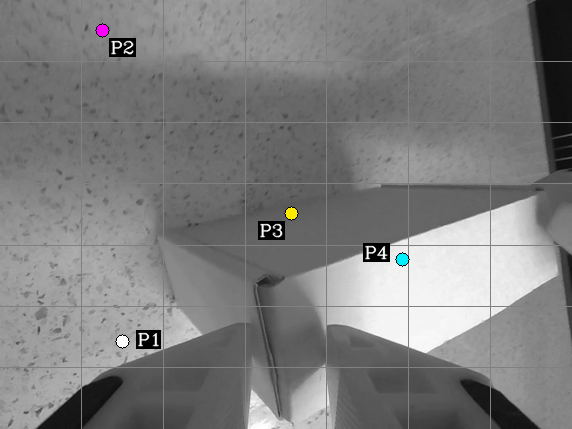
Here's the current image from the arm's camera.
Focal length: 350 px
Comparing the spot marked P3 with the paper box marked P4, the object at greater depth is the spot marked P3.
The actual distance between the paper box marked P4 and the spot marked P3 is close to 3.6 inches.
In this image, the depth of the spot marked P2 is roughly 6.6 inches.
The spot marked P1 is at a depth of 6.4 inches.
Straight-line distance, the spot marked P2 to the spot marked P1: 5.9 inches.
